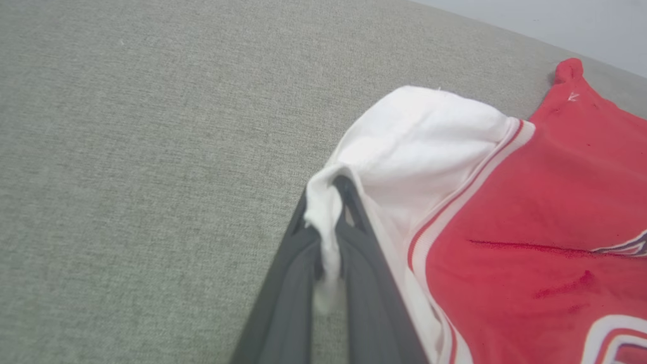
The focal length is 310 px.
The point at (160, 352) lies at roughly 0.134 meters from the camera.
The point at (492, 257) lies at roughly 0.185 meters from the camera.
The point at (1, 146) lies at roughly 0.163 meters from the camera.
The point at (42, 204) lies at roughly 0.152 meters from the camera.
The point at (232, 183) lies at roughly 0.175 meters from the camera.
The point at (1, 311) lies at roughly 0.129 meters from the camera.
